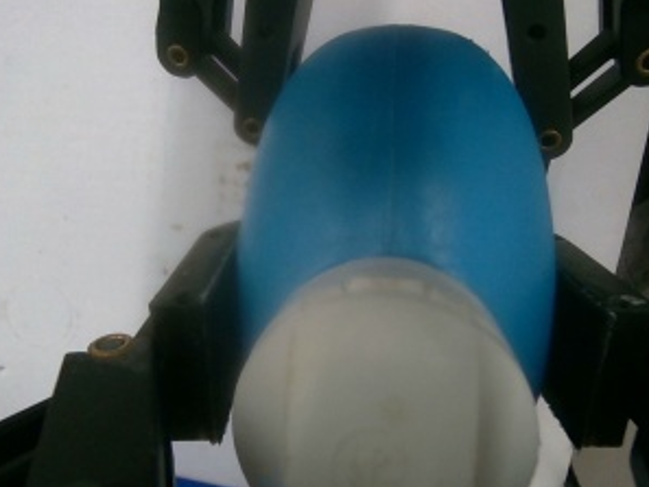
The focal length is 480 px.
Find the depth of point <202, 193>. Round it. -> approx. 12 inches
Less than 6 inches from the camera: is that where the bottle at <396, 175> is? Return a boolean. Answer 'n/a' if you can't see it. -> true
